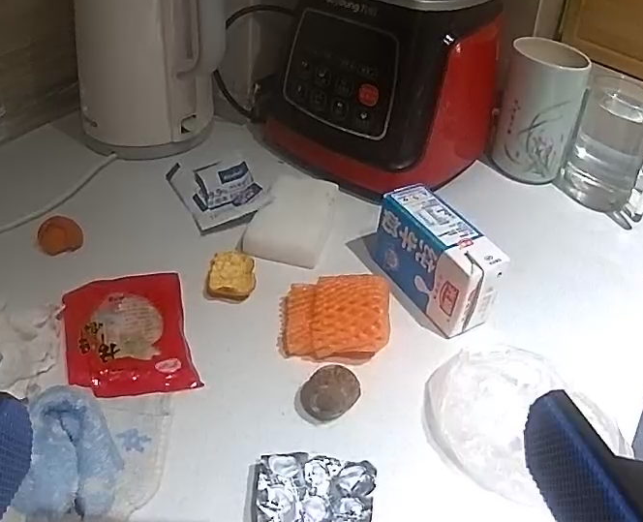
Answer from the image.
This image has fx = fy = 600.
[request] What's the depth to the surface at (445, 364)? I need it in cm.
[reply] 40.9
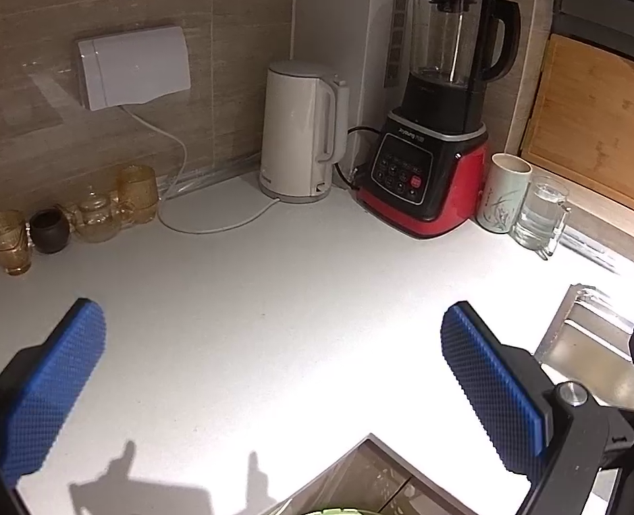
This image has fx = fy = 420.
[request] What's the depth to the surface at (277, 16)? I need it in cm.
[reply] 75.1
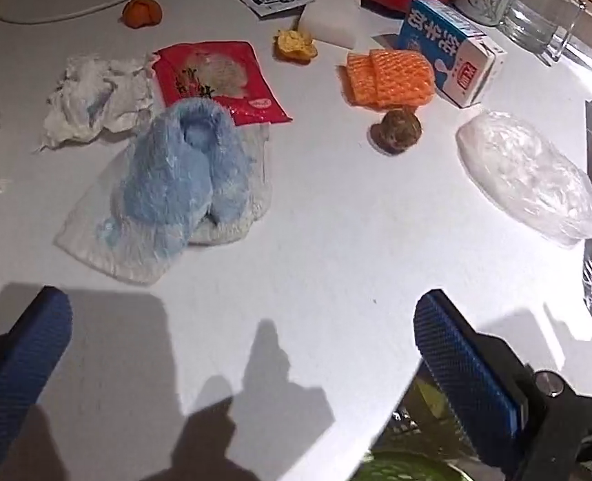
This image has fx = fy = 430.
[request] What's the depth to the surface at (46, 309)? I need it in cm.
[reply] 9.0
